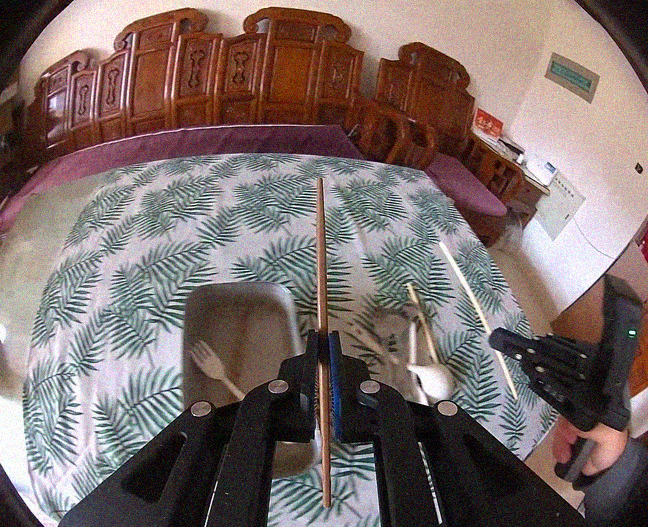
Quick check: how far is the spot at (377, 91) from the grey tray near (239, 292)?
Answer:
1298 mm
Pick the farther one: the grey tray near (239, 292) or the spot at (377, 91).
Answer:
the spot at (377, 91)
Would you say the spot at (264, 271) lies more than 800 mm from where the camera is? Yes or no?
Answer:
no
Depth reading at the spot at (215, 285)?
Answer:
266 mm
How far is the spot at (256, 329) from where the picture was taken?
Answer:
298 mm
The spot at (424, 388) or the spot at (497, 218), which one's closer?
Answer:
the spot at (424, 388)
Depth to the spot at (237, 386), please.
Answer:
249 mm
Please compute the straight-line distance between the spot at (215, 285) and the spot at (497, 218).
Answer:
1307 mm
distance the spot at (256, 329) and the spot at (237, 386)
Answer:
76 mm
